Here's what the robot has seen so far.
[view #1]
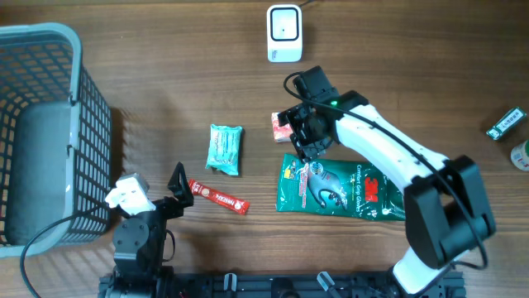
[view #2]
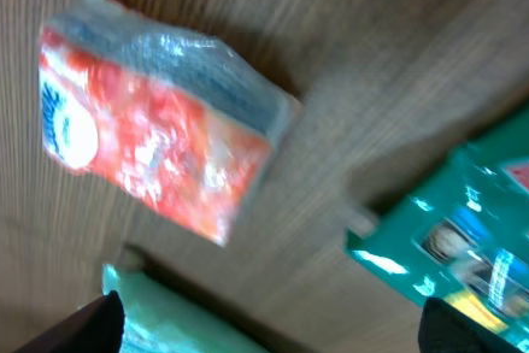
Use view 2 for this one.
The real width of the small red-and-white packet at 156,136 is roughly 67 millimetres.
